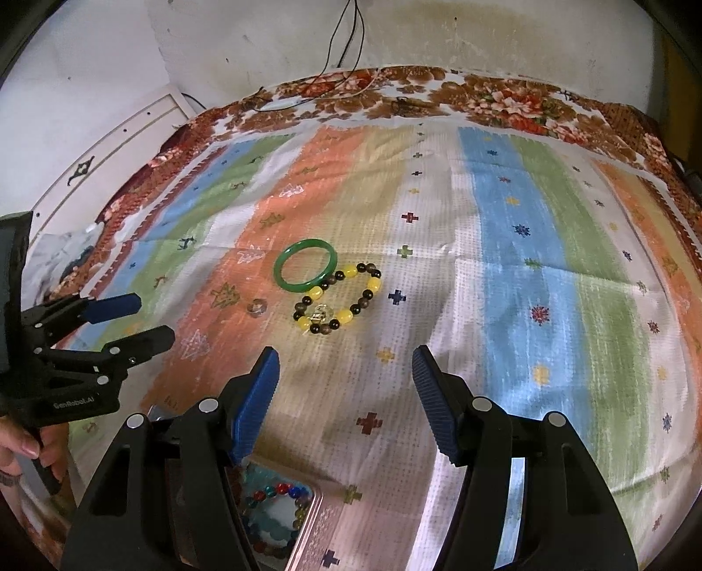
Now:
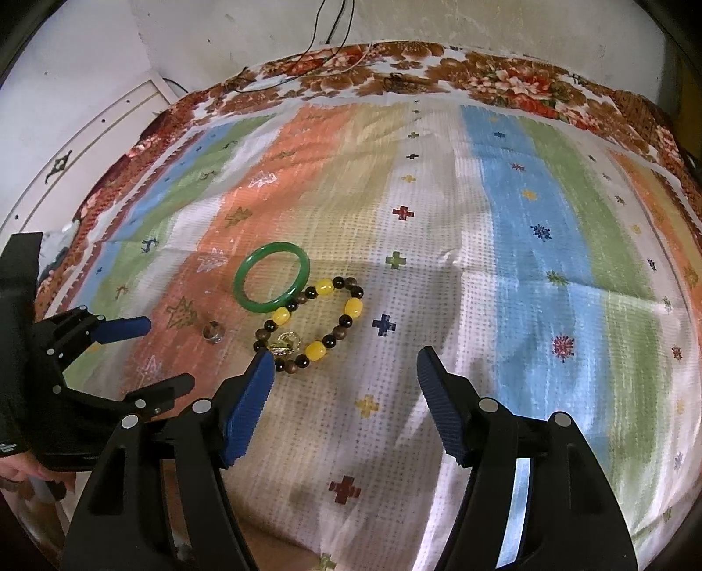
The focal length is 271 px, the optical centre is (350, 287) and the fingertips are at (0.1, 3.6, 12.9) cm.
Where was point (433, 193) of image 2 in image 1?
[433, 201]
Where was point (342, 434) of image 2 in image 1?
[366, 378]
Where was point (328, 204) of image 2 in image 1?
[350, 211]
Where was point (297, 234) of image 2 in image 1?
[325, 234]
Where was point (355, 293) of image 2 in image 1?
[374, 274]
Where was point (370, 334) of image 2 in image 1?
[387, 303]
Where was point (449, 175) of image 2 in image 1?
[446, 187]
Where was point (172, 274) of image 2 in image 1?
[214, 265]
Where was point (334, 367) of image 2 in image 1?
[359, 328]
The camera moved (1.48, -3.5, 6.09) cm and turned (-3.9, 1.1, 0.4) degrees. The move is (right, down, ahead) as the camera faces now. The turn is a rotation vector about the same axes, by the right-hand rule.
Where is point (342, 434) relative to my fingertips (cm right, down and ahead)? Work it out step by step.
Match in image 1: (366, 378)
Lens distortion: too large to triangulate
Depth ≈ 15.5 cm
Right of the camera ≈ -0.5 cm
Down from the camera ≈ 9.4 cm
From the fingertips = (right, down, depth) − fingertips = (-0.5, 9.4, 15.5) − (0.1, 3.6, 12.9) = (-0.6, 5.8, 2.6) cm
Would closing now pinch that exact spot? no
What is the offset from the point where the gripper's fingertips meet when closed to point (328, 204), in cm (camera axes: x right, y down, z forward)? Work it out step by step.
Match in image 1: (350, 211)
Lens distortion: small
Without the rotation = (350, 211) rotated by (3.9, -1.1, -0.4) degrees = (344, 191)
Disparity in x = 344 − 328 = 16 px
Pixels from centre = 344 − 350 = -6 px
Depth = (focal length × move right − pixels from centre × move ahead) ÷ disparity = (271 × 1.48 − (-6) × 6.09) ÷ 16 = (401.08 − (-36.54)) ÷ 16 = 437.62 ÷ 16 = 27.4 cm
Right of the camera ≈ -2.2 cm
Down from the camera ≈ -8.7 cm
From the fingertips = (right, down, depth) − fingertips = (-2.2, -8.7, 27.4) − (0.1, 3.6, 12.9) = (-2.3, -12.3, 14.5) cm
Would closing now pinch that exact spot? no
